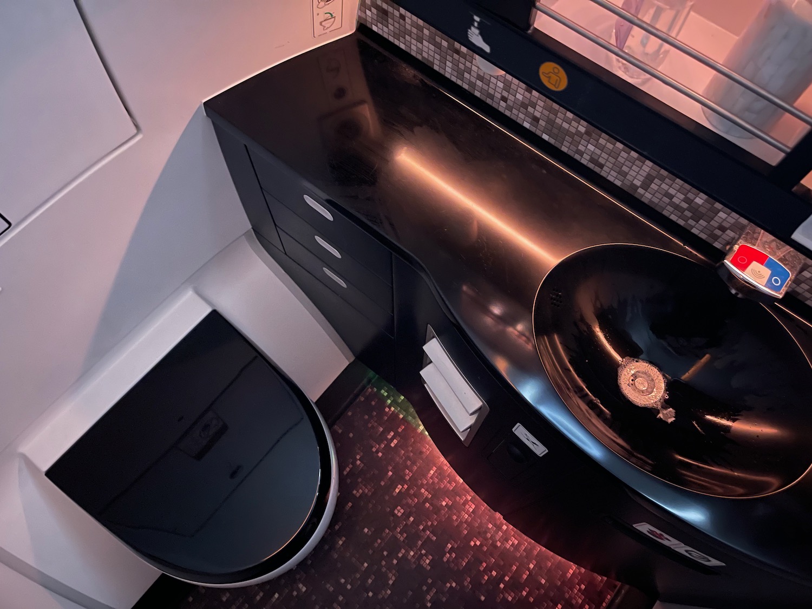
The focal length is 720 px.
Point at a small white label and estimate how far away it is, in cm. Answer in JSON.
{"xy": [677, 545], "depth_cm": 80.3}
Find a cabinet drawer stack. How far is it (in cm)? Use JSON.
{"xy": [320, 251], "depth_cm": 105.4}
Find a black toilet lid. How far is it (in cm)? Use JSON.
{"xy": [204, 463], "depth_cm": 104.5}
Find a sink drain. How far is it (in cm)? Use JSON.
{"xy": [644, 386], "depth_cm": 84.5}
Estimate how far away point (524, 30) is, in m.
0.745
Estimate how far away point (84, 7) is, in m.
0.738
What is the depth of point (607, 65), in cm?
75.1
